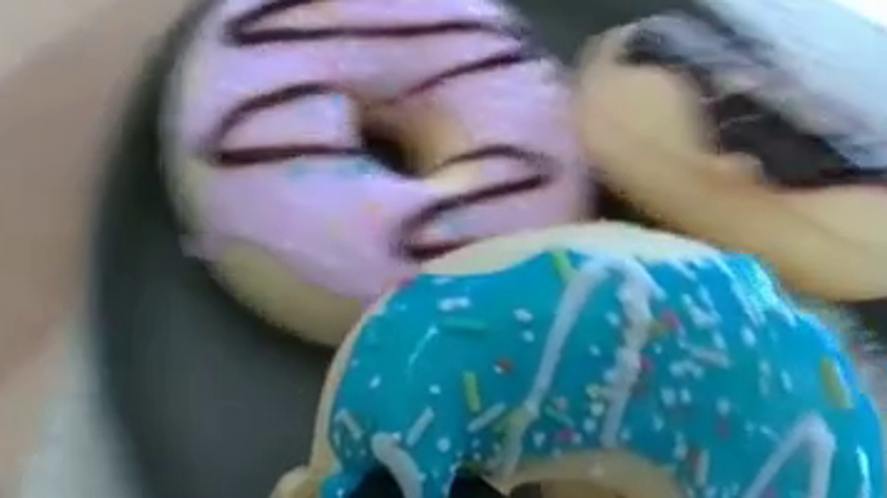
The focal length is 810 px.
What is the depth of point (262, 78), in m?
0.14
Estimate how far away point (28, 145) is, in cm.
16.0
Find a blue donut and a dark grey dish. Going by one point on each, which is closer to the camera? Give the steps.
Blue donut: pixel (576, 352), depth ≈ 10.2 cm
Dark grey dish: pixel (210, 379), depth ≈ 14.7 cm
Compare the depths: 10.2 < 14.7
Answer: blue donut
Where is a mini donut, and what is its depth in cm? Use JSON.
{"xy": [355, 43], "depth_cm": 15.1}
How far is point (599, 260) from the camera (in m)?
0.10
